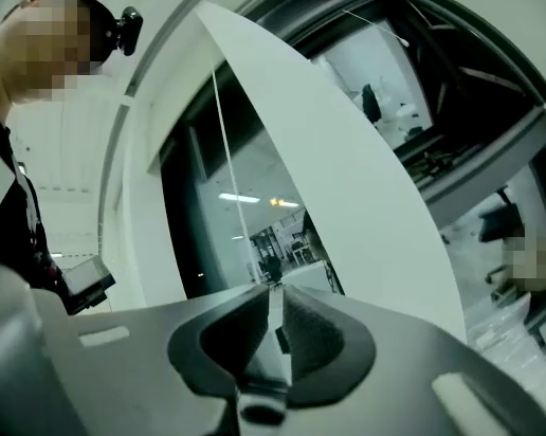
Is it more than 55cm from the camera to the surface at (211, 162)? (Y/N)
Y
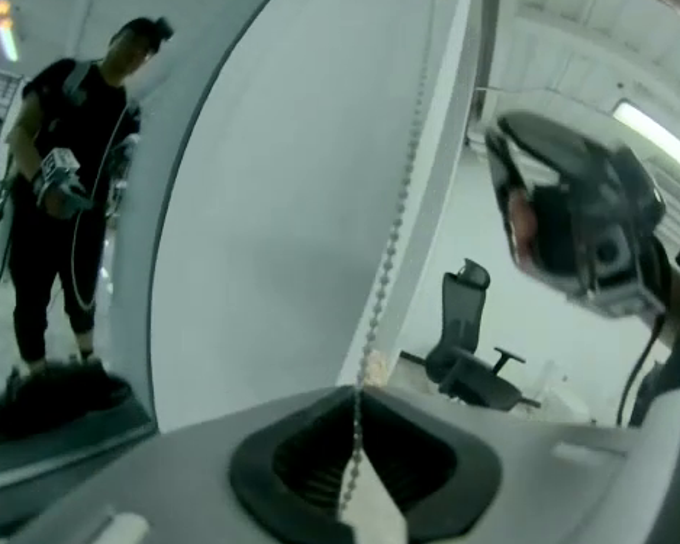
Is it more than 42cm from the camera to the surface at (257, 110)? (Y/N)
N
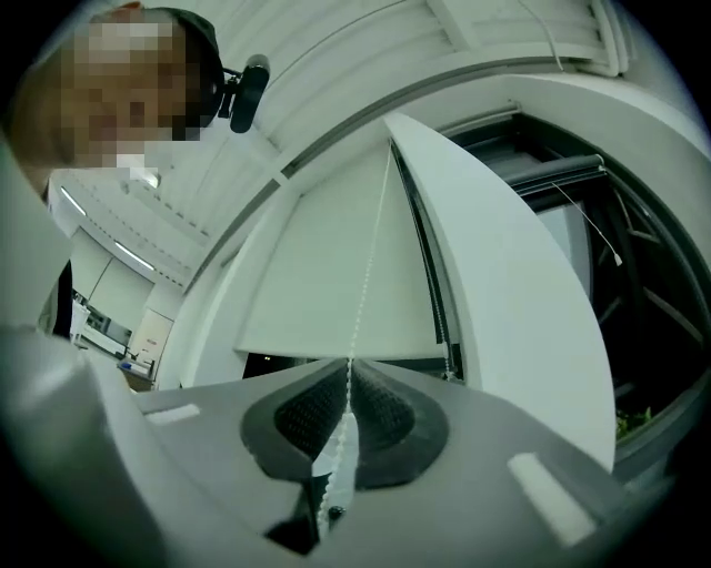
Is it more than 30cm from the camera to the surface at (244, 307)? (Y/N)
Y
